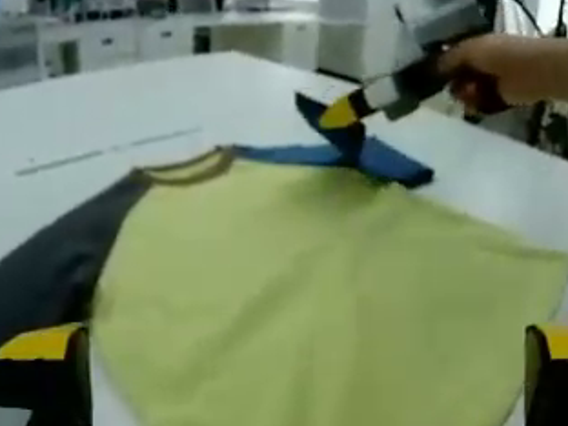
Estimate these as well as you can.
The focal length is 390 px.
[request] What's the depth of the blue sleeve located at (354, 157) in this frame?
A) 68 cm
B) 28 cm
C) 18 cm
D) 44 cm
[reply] D)
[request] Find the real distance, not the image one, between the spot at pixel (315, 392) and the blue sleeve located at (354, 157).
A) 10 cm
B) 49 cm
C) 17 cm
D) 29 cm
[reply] D)
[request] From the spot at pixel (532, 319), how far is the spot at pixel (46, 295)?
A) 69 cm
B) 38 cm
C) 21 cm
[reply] B)
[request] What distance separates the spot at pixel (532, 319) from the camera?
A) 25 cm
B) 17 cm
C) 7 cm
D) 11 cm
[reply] A)
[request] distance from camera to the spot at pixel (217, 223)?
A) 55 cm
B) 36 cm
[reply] B)
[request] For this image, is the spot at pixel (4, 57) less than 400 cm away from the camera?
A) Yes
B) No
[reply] A)
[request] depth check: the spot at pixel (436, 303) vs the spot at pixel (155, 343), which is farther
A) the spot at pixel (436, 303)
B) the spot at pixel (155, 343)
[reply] A)
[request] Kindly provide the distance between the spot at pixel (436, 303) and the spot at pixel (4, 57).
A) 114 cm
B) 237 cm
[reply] B)
